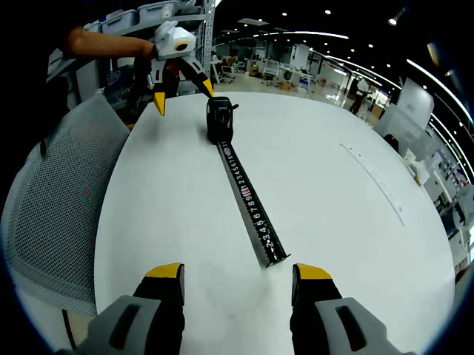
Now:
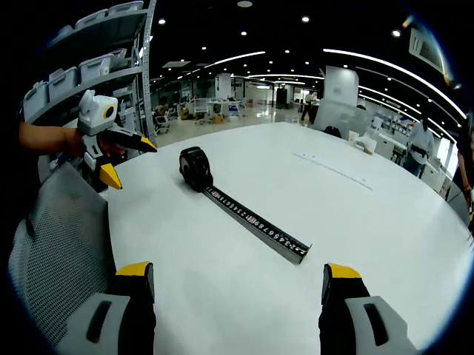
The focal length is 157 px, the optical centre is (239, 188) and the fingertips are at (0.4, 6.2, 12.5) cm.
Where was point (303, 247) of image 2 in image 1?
[280, 252]
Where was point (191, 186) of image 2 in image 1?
[208, 135]
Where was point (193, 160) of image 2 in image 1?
[215, 110]
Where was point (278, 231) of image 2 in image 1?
[264, 217]
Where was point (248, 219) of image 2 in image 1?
[242, 189]
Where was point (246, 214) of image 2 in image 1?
[244, 184]
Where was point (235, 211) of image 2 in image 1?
[234, 176]
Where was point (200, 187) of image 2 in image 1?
[216, 139]
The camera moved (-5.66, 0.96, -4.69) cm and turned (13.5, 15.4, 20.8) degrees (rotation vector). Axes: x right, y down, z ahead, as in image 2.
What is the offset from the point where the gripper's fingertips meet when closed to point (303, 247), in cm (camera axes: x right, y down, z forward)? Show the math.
Same point in image 1: (280, 252)
Lens distortion: too large to triangulate
Depth ≈ 19.5 cm
Right of the camera ≈ 8.9 cm
Down from the camera ≈ 8.3 cm
Offset = (right, down, depth) - fingertips = (8.9, 8.3, 19.5) - (0.4, 6.2, 12.5) = (8.5, 2.1, 7.0) cm
Between the fingers? no
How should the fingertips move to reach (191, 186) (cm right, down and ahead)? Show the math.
Same point in image 1: (208, 135)
Lens distortion: small
With the camera's turn undone = (208, 135) rotated by (-13.5, -15.4, -20.8) degrees = (152, 193)
Shift in x = 152 - 191 = -39 px
Pixels from centre = 152 - 239 = -87 px
Depth = (focal length · move right - pixels from centre · move ahead) / shift = (157 · (-5.66) - (-87) · (-4.69)) / (-39) = (-888.62 - 408.03) / (-39) = -1296.65 / (-39) = 33.2 cm
Right of the camera ≈ -10.5 cm
Down from the camera ≈ -0.4 cm
Offset = (right, down, depth) - fingertips = (-10.5, -0.4, 33.2) - (0.4, 6.2, 12.5) = (-10.9, -6.6, 20.7) cm
Between the fingers? no
